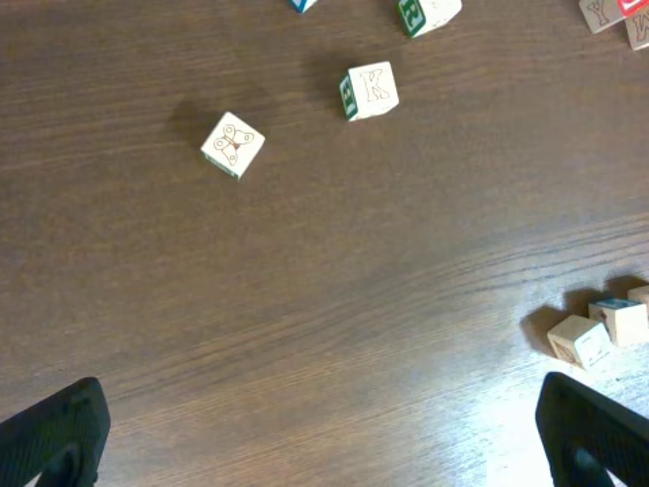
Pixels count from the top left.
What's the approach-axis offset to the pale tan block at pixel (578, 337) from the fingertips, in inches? The pale tan block at pixel (578, 337) is 8.2 inches ahead.
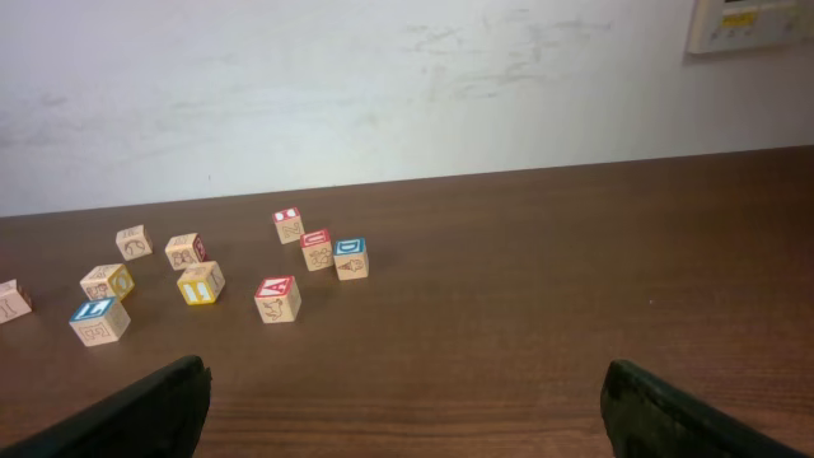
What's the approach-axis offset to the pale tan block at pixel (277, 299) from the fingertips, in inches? The pale tan block at pixel (277, 299) is 9.3 inches ahead.
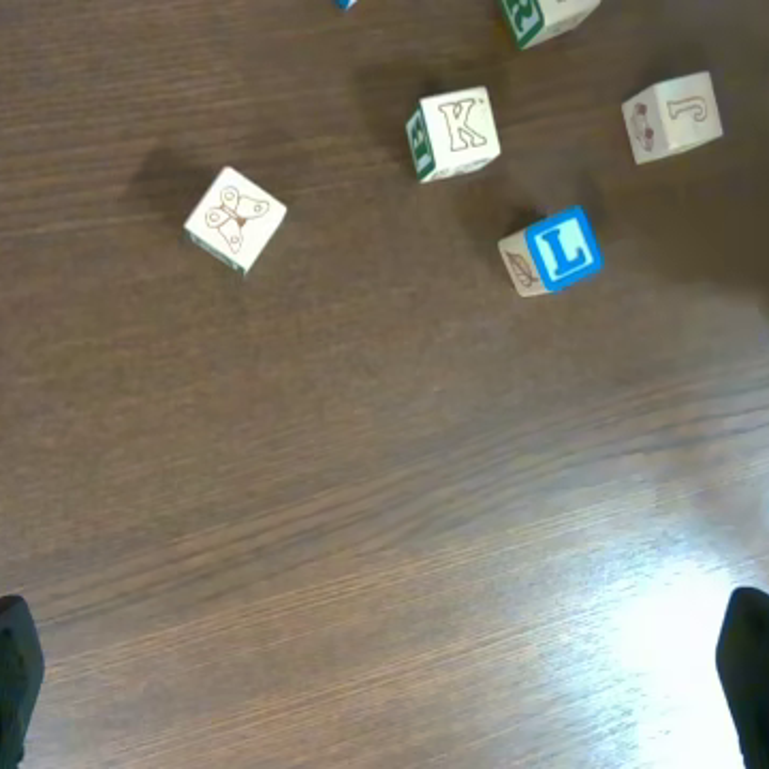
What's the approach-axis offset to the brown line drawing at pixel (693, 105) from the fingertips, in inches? The brown line drawing at pixel (693, 105) is 10.7 inches ahead.
